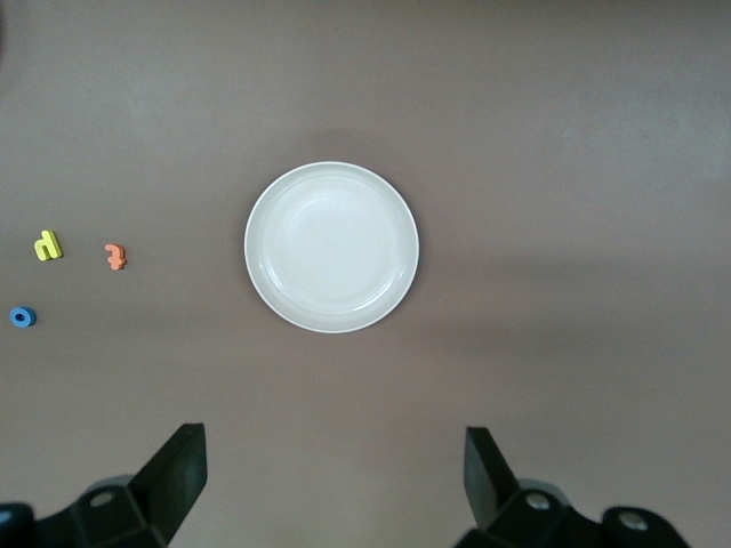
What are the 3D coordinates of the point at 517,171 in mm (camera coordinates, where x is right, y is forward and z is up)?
(172, 508, 120)

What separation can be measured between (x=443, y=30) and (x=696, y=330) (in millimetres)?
477

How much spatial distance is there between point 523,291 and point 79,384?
1.897 ft

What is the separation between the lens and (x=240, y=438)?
0.58 meters

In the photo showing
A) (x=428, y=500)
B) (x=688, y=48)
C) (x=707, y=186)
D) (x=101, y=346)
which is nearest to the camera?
(x=688, y=48)

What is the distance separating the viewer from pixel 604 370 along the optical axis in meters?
0.56

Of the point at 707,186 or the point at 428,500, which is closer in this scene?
the point at 707,186

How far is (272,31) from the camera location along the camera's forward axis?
0.47 meters

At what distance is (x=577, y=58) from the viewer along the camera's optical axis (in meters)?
0.48

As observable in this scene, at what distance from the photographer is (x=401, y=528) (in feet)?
2.02

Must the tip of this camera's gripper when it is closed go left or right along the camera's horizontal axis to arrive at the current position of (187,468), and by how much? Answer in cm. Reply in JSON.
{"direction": "left", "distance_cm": 4.5}

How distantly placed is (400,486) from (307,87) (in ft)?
1.71

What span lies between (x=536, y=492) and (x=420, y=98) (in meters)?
0.46

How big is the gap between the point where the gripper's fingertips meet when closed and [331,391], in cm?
41.6

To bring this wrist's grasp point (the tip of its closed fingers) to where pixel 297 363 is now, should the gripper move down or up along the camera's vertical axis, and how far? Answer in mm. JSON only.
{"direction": "down", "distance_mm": 52}

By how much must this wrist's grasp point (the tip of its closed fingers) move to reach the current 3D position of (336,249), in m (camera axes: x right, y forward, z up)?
(-0.027, 0.360, 0.091)

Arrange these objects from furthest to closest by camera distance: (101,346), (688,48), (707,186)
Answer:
1. (101,346)
2. (707,186)
3. (688,48)

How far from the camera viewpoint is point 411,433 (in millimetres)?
582

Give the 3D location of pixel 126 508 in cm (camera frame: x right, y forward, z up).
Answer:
(-5.8, 10.4, -5.5)

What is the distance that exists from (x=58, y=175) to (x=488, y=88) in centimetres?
50.0

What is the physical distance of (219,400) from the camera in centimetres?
57.3

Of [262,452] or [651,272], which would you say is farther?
[262,452]

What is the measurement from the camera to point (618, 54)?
1.573ft

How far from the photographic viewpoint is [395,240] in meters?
0.52

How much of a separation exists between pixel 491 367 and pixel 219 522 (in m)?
0.43

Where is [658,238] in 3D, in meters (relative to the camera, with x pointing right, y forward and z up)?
(0.348, 0.525, 0.045)
